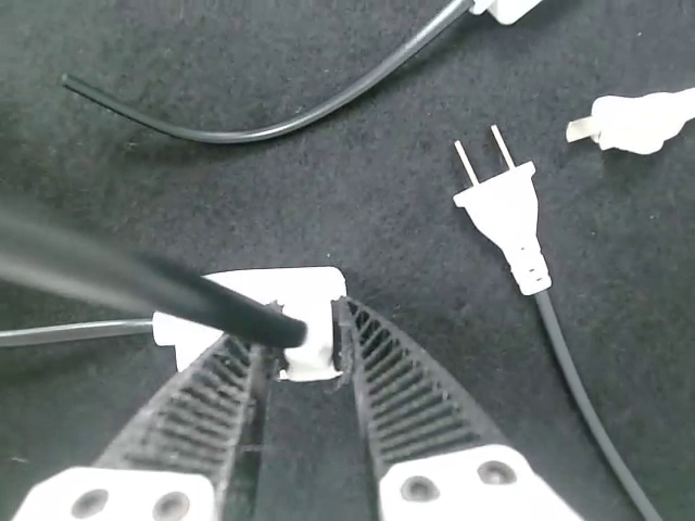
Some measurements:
[INFO] est. distance the black-corded white plastic two-prong plug at x=505, y=207 to point x=77, y=67: 14.6 cm
[INFO] the black-corded white plastic two-prong plug at x=505, y=207 camera range: 15.6 cm
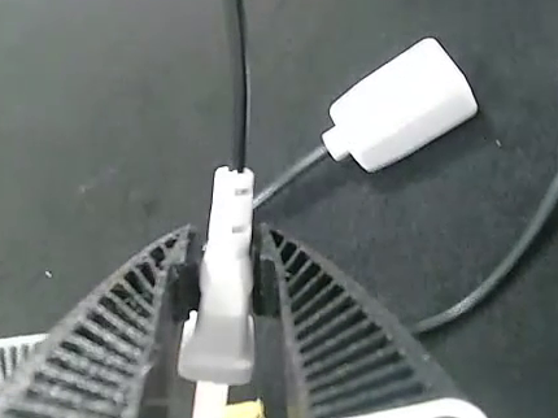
[INFO] est. distance point x=518, y=162 to the plug at x=223, y=314: 14.2 cm
[INFO] point x=424, y=243 camera range: 22.3 cm
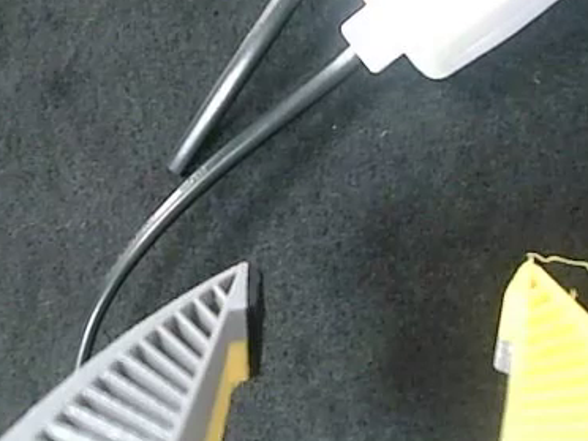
[INFO] est. distance point x=429, y=397 to point x=558, y=92: 6.2 cm
[INFO] point x=158, y=391 camera range: 9.5 cm
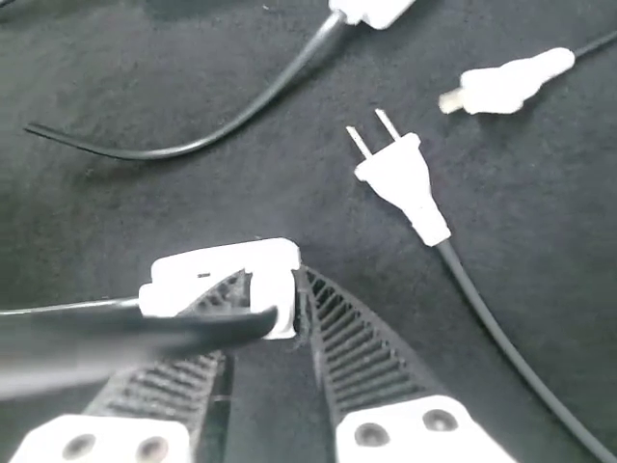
[INFO] est. distance the white outlet socket at x=217, y=274 to the two-prong plug at x=397, y=177: 8.0 cm
[INFO] the two-prong plug at x=397, y=177 camera range: 16.9 cm
